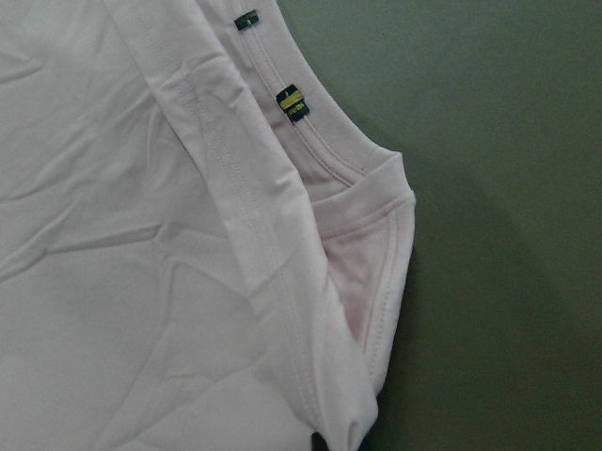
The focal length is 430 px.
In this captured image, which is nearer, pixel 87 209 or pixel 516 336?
pixel 516 336

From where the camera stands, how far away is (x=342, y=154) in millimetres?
218

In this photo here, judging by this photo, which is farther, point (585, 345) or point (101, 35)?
point (101, 35)

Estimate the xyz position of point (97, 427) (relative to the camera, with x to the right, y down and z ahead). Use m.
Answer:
(-0.115, 0.114, 0.243)

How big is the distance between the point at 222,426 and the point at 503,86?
220 millimetres

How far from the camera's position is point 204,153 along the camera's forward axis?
229mm

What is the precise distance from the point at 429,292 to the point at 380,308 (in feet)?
0.086

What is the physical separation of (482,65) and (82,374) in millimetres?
266

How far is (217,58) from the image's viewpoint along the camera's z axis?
0.739 feet

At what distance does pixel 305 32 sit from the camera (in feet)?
0.726

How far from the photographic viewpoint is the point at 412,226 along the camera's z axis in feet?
0.685

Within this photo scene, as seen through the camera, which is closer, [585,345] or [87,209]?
[585,345]

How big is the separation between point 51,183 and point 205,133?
0.097 m

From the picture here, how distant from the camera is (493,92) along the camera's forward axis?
20.6 centimetres

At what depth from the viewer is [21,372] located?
0.251 m

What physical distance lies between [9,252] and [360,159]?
0.208 metres

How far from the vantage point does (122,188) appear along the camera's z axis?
23.9 cm

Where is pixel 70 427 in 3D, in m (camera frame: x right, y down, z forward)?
(-0.132, 0.116, 0.246)

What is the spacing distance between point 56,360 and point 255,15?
22.0cm

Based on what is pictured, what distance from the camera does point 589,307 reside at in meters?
0.199

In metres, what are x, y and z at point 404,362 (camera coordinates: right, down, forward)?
(0.050, 0.068, 0.214)
